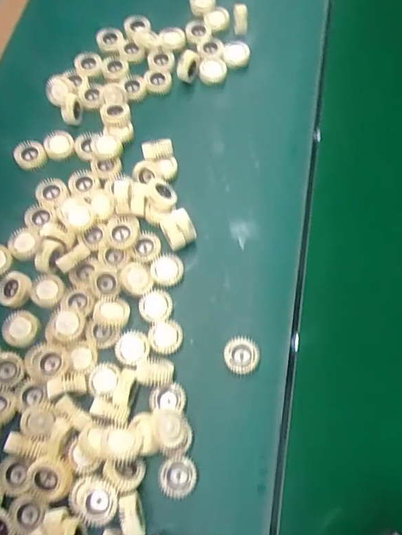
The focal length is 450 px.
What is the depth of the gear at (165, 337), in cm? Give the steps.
Opposite edges: (165, 321), (165, 355)
Physical size ≈ 3.1 cm
Size in the image = 355 − 321 = 34 px
Depth = focal length × physical size ÷ size in the image = 450 × 3.1 ÷ 34 = 41.0 cm
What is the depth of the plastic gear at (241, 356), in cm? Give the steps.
Opposite edges: (241, 336), (241, 375)
Physical size ≈ 3.4 cm
Size in the image = 375 − 336 = 39 px
Depth = focal length × physical size ÷ size in the image = 450 × 3.4 ÷ 39 = 39.2 cm
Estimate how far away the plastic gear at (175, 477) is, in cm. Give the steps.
Opposite edges: (177, 456), (177, 499)
Physical size ≈ 3.5 cm
Size in the image = 499 − 456 = 43 px
Depth = focal length × physical size ÷ size in the image = 450 × 3.5 ÷ 43 = 36.6 cm
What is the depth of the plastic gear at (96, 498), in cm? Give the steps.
Opposite edges: (95, 475), (95, 527)
Physical size ≈ 4.0 cm
Size in the image = 527 − 475 = 52 px
Depth = focal length × physical size ÷ size in the image = 450 × 4.0 ÷ 52 = 34.6 cm
